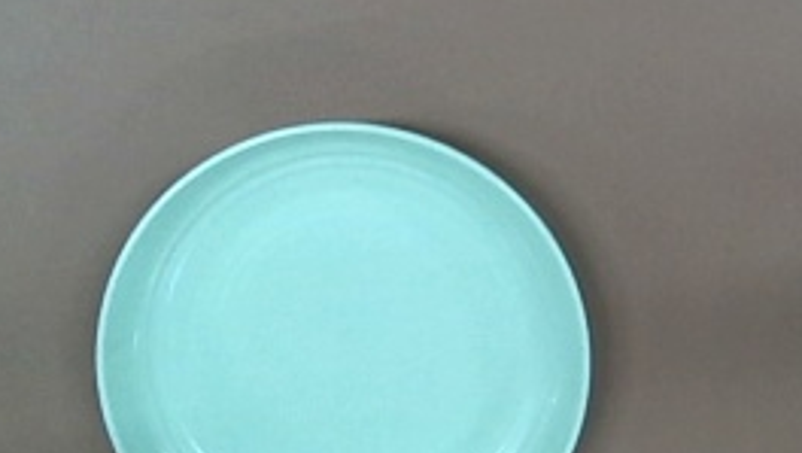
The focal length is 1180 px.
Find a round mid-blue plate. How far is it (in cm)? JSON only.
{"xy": [344, 335], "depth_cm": 49.3}
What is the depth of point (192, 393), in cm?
49.4
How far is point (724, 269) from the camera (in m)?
0.495
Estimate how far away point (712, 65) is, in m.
0.485
